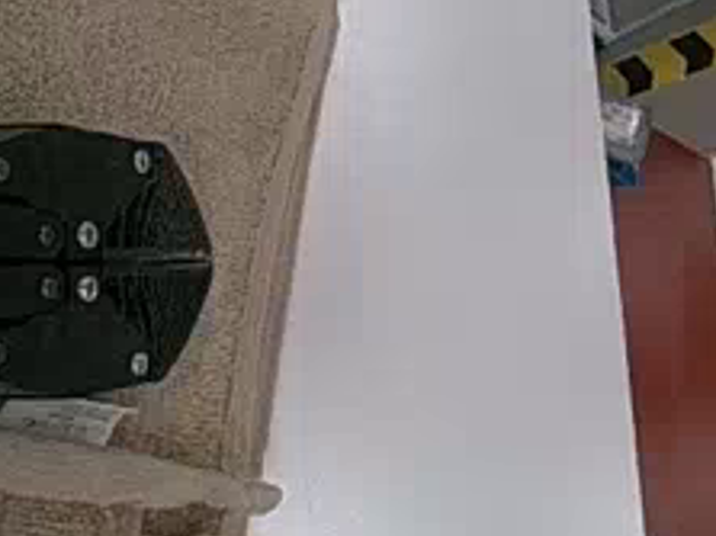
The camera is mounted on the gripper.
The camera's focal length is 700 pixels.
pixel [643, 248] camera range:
223.1 cm
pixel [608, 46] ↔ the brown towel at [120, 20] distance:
213.6 cm
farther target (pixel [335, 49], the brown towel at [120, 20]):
pixel [335, 49]
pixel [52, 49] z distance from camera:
21.3 cm
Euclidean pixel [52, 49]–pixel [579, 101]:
30.2 cm
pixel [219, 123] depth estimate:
24.0 cm
